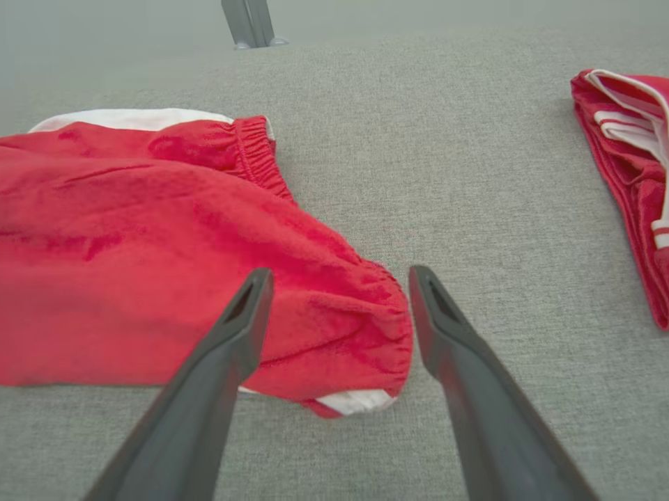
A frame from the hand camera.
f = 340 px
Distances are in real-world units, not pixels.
<question>I'd like to know the distance between pixel (448,126) and pixel (501,320). Round it. Say it as you would aloud.</question>
<answer>Six inches.</answer>
<question>What distance is pixel (302,348) from the camera at? Round it. Say it as you would aloud.</question>
<answer>Five inches.</answer>
<question>Depth of pixel (323,53) from the viewer? Round it. Say it as you would aloud.</question>
<answer>Thirteen inches.</answer>
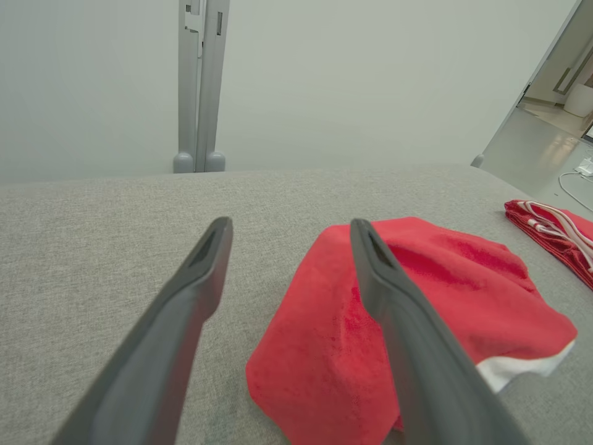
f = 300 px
<question>I'd like to know the distance between pixel (307,241) and pixel (563,18). Round it. Say it as you would aloud.</question>
<answer>Forty-three inches.</answer>
<question>What distance is pixel (563,18) from the camera at? Round it. Say it as you would aloud.</question>
<answer>Thirty-two inches.</answer>
<question>Depth of pixel (188,424) from the viewer? Round it. Say it as you would aloud.</question>
<answer>Six inches.</answer>
